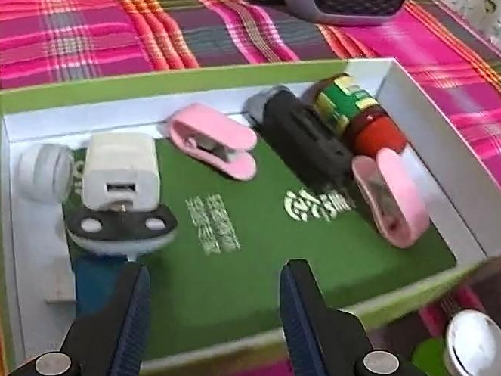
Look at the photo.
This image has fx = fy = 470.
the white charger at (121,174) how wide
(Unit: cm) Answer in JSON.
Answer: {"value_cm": 3.2}
